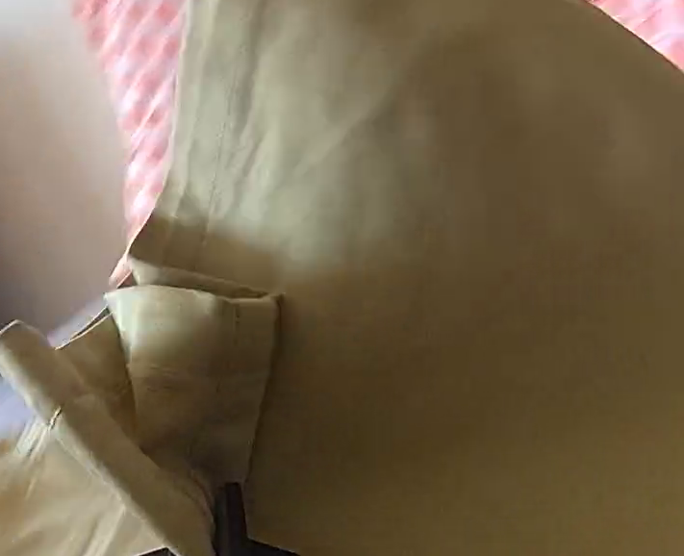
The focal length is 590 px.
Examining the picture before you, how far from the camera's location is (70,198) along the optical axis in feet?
2.534

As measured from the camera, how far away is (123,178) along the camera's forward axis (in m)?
0.731

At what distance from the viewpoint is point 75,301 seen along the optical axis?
0.859m

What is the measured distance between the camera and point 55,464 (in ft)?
1.012

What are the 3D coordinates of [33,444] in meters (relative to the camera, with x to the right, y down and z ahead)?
(-0.192, 0.103, 0.324)

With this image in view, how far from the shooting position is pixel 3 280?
890mm

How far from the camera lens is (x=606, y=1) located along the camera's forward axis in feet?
1.306

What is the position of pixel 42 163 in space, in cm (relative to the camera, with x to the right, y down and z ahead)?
(-41.5, -17.6, 75.9)

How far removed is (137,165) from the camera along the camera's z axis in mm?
536

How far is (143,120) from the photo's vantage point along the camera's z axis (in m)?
0.540

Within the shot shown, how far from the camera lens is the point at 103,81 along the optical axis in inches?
26.54
